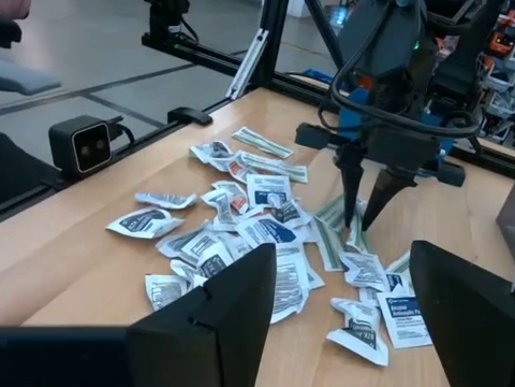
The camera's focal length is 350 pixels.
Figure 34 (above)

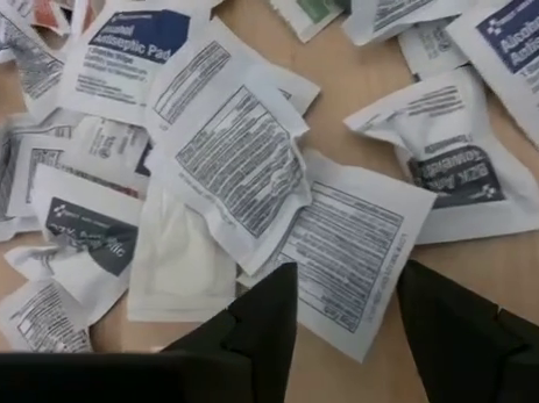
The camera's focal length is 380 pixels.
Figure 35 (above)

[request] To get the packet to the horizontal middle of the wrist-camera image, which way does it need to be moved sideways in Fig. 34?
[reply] right
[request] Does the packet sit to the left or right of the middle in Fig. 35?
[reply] right
